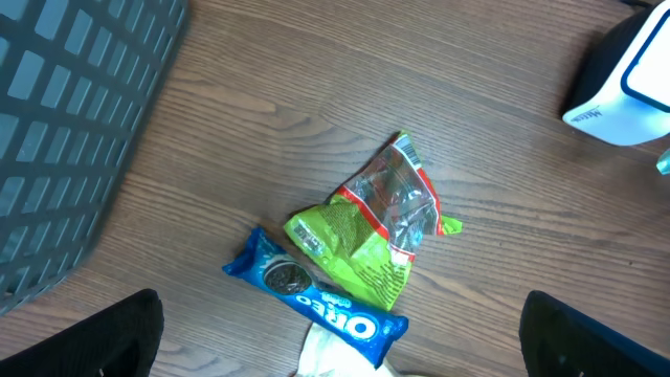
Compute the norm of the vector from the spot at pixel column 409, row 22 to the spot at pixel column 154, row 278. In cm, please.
about 40.2 cm
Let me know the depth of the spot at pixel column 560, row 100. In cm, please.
about 39.4 cm
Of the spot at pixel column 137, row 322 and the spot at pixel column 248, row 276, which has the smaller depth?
the spot at pixel column 137, row 322
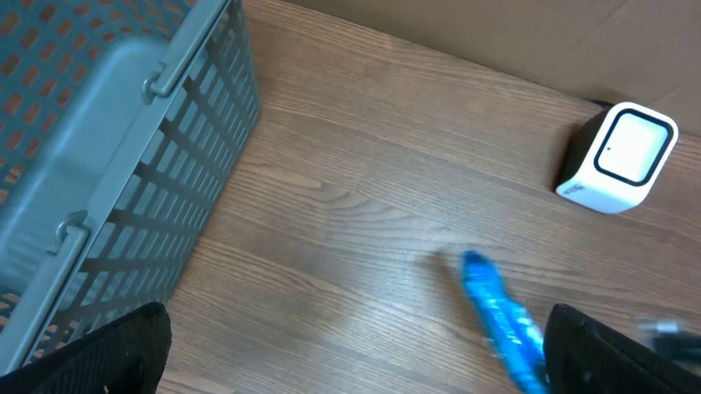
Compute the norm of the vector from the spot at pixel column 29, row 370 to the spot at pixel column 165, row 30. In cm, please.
about 51.9 cm
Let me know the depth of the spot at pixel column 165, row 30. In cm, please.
about 46.9 cm
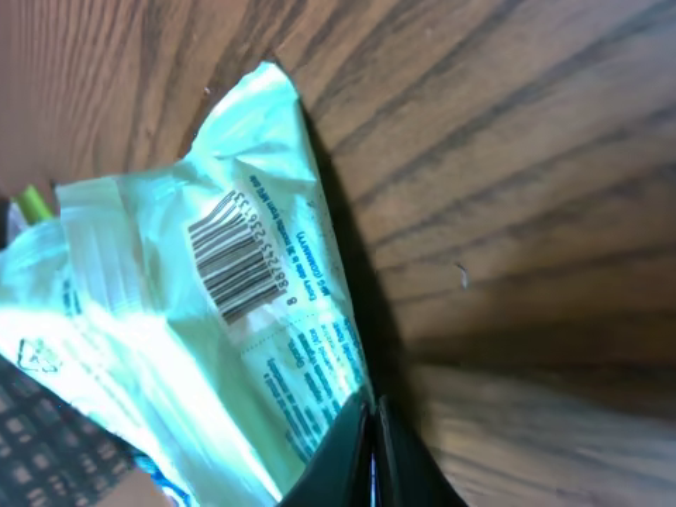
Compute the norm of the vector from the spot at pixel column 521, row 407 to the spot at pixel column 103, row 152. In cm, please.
about 18.3 cm
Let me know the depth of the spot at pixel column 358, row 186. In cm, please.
about 9.0 cm
